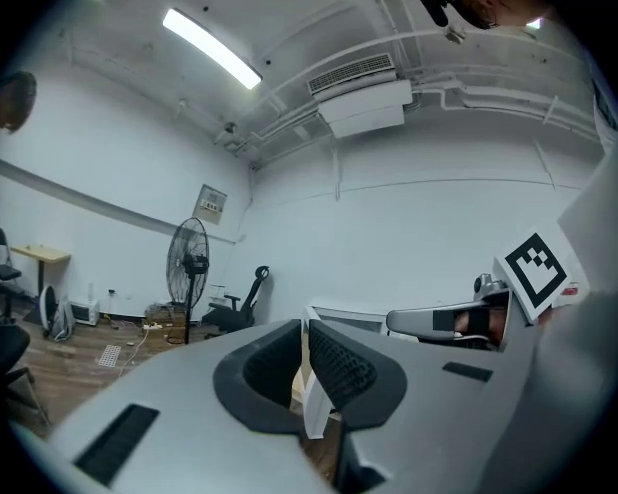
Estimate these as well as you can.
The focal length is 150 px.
Prompt: Going by depth from the camera, is the point at (x=220, y=268) the nearer one relative to the point at (x=422, y=301)?
1) No
2) Yes
Response: 1

Prompt: Of the two, the point at (x=295, y=132) and the point at (x=427, y=252), which is closest to the camera?
1) the point at (x=295, y=132)
2) the point at (x=427, y=252)
Response: 2

Prompt: Between the point at (x=425, y=253) and the point at (x=227, y=182), which is nearer the lens?
1) the point at (x=227, y=182)
2) the point at (x=425, y=253)
Response: 2

Prompt: What's the camera depth reading for the point at (x=414, y=253)?
1) 0.28 meters
2) 0.60 meters
3) 1.26 meters
4) 0.14 meters
Response: 3

Prompt: In three-dimensional space, how far apart are the point at (x=422, y=301) and the point at (x=425, y=253)?
1) 0.44 meters
2) 0.83 meters
3) 0.23 meters
4) 0.12 meters
Response: 1

Prompt: How far is the point at (x=227, y=182) located from the point at (x=295, y=132)?
1) 1.04 meters
2) 2.18 meters
3) 1.50 meters
Response: 3

